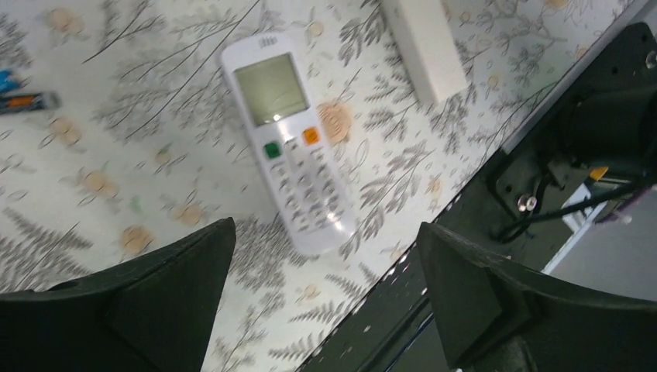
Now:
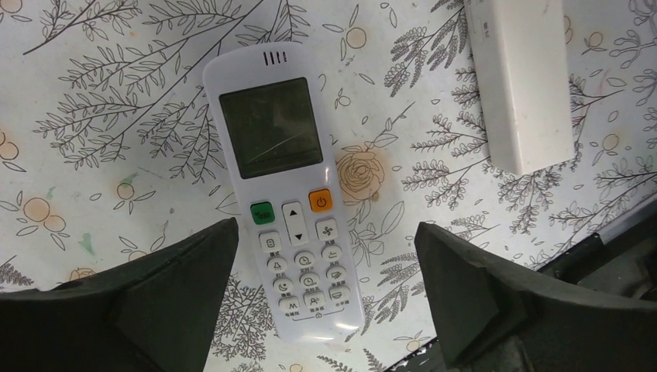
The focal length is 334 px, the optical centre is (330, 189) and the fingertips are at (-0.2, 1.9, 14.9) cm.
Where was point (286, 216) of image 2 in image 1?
[289, 151]
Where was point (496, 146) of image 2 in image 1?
[420, 91]
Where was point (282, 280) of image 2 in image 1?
[293, 201]
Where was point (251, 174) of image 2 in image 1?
[261, 124]
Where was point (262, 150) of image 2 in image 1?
[266, 106]
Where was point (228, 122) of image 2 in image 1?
[241, 89]
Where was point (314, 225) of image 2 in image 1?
[310, 155]
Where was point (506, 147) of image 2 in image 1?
[426, 88]
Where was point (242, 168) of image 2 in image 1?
[254, 120]
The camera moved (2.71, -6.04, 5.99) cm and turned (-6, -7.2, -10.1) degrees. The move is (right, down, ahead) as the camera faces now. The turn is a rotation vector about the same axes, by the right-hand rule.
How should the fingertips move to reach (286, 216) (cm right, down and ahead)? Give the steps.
In image 1: (289, 151)
Lens distortion: small
Without the rotation = (289, 151) rotated by (6, 7.2, 10.1) degrees = (341, 112)
Parallax in y = 112 − 216 = -104 px
Pixels from centre = 112 − 189 = -77 px
Depth = (focal length × move down − pixels from centre × move ahead) ÷ parallax = (334 × (-6.04) − (-77) × 5.99) ÷ (-104) = (-2017.36 − (-461.23)) ÷ (-104) = -1556.13 ÷ (-104) = 15.0 cm
Right of the camera = (x − centre x) × depth ÷ focal length = (286 − 330) × 15.0 ÷ 334 = -2.0 cm
Down from the camera = (y − centre y) × depth ÷ focal length = (216 − 189) × 15.0 ÷ 334 = 1.2 cm
From the fingertips = (right, down, depth) − fingertips = (-2.0, 1.2, 15.0) − (-0.2, 1.9, 14.9) = (-1.8, -0.7, 0.1) cm
Between the fingers? maybe
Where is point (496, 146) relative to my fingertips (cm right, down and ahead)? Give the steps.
In image 1: (420, 91)
Lens distortion: small
Without the rotation = (420, 91) rotated by (6, 7.2, 10.1) degrees = (492, 69)
Parallax in y = 69 − 146 = -77 px
Pixels from centre = 69 − 189 = -120 px
Depth = (focal length × move down − pixels from centre × move ahead) ÷ parallax = (334 × (-6.04) − (-120) × 5.99) ÷ (-77) = (-2017.36 − (-718.8)) ÷ (-77) = -1298.56 ÷ (-77) = 16.9 cm
Right of the camera = (x − centre x) × depth ÷ focal length = (496 − 330) × 16.9 ÷ 334 = 8.4 cm
Down from the camera = (y − centre y) × depth ÷ focal length = (146 − 189) × 16.9 ÷ 334 = -2.2 cm
From the fingertips = (right, down, depth) − fingertips = (8.4, -2.2, 16.9) − (-0.2, 1.9, 14.9) = (8.6, -4.1, 2.0) cm
Between the fingers? no
